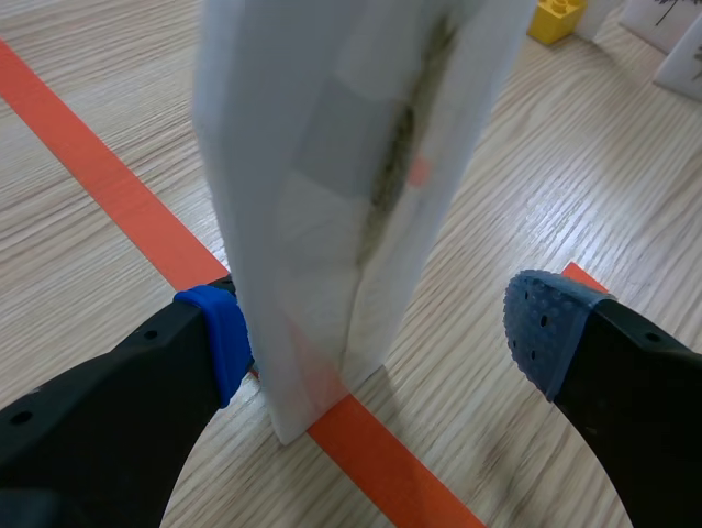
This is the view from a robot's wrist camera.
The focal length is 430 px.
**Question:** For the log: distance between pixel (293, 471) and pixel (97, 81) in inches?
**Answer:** 8.6 in

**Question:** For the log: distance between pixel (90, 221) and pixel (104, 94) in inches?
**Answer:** 3.3 in

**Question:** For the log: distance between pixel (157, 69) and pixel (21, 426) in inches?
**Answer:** 8.9 in

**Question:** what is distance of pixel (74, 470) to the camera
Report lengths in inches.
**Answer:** 2.6 in

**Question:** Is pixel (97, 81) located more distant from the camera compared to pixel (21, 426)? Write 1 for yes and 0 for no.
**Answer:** 1

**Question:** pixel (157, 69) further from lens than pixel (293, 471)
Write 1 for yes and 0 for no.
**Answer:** 1

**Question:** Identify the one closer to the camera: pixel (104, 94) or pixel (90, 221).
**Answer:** pixel (90, 221)

